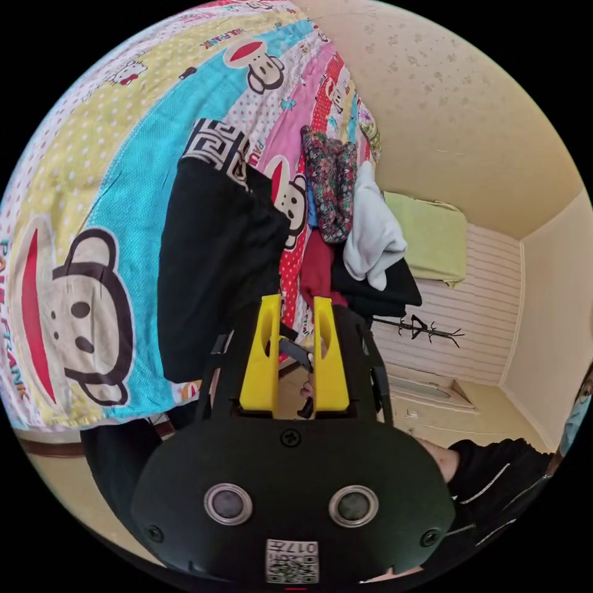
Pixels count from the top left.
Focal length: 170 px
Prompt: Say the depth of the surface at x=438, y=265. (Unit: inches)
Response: About 62.0 in

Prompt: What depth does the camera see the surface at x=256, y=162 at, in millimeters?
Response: About 255 mm

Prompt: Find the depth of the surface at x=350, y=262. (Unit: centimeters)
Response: About 44.6 cm

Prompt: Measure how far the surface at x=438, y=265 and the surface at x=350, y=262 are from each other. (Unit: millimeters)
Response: About 1864 mm

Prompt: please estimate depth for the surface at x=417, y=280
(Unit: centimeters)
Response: About 194.8 cm

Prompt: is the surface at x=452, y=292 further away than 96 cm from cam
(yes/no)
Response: Yes

